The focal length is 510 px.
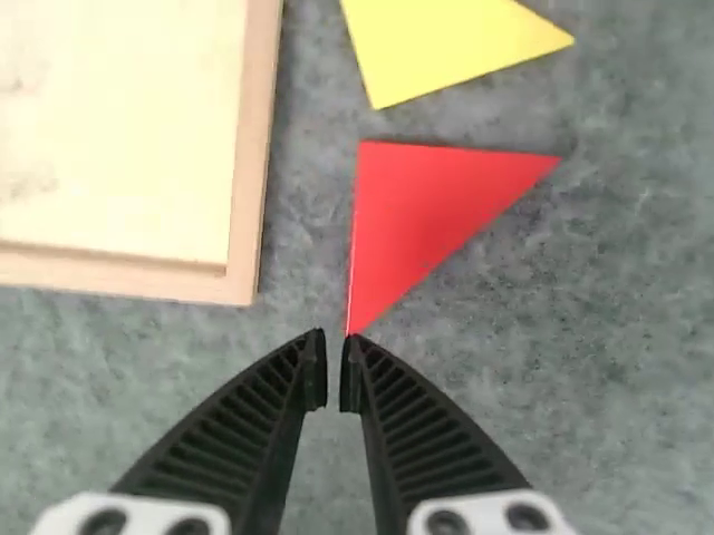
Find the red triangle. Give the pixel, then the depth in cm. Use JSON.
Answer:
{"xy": [418, 219], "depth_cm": 17.7}

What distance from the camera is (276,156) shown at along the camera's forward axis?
178mm

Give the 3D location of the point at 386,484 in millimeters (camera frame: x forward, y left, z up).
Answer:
(84, -6, -37)

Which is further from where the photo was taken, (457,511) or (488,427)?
(488,427)

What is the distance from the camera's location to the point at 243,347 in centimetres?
19.0

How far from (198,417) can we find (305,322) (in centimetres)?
9.6

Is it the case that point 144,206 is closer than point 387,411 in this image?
No

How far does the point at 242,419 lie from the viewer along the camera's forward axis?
0.095 metres

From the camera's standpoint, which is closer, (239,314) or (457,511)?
(457,511)

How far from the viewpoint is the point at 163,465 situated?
0.083 m

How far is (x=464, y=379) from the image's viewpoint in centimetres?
19.6

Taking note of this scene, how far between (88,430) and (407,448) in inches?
5.96

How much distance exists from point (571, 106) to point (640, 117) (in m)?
0.026

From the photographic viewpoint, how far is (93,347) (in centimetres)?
18.6

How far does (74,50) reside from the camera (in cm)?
16.5

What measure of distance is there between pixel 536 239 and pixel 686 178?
59 mm

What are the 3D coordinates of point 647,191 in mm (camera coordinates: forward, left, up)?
(186, -108, 26)

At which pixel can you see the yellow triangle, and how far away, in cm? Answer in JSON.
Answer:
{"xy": [446, 44], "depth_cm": 16.6}

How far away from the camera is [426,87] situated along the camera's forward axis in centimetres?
16.9
